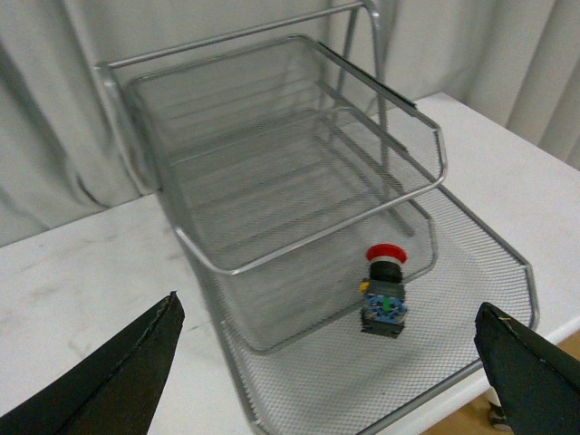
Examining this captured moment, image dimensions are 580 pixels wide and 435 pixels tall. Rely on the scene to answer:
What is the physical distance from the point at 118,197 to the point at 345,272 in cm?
36.9

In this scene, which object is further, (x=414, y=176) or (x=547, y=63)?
(x=547, y=63)

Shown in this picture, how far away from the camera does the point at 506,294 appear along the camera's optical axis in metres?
0.307

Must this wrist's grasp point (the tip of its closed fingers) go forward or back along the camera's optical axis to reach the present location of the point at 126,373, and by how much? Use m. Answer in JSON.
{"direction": "back", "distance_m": 0.028}

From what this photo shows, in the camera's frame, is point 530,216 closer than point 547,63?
Yes

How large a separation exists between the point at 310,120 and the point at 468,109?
0.349 meters

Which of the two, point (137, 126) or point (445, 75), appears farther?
point (445, 75)

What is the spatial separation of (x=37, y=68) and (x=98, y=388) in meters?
0.446

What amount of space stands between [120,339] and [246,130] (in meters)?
0.515

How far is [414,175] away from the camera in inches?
14.81

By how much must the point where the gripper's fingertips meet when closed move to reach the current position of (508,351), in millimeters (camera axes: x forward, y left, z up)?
(-17, -43, -9)

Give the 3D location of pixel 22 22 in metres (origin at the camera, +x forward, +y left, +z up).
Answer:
(0.358, 0.266, 0.200)

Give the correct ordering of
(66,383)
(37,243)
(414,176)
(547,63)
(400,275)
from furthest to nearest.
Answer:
(547,63), (37,243), (414,176), (400,275), (66,383)

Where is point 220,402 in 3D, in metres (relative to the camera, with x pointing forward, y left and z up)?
(0.365, 0.070, -0.182)

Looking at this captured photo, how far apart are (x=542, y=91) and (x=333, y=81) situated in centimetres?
45.6

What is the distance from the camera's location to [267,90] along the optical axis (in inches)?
20.94

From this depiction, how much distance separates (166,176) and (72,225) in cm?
31.8

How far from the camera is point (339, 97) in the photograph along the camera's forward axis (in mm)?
509

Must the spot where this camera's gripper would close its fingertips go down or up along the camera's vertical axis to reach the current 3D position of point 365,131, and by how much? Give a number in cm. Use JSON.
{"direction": "up", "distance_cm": 13.9}

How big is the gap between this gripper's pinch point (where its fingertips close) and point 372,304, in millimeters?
228

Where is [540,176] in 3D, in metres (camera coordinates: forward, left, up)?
(0.572, -0.400, 0.075)

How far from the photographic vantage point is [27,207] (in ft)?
1.638

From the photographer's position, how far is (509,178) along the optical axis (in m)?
0.572

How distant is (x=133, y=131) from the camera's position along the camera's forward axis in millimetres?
346

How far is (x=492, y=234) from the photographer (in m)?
0.317

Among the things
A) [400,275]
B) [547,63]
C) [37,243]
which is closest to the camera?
[400,275]

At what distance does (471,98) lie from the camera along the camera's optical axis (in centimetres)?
73.9
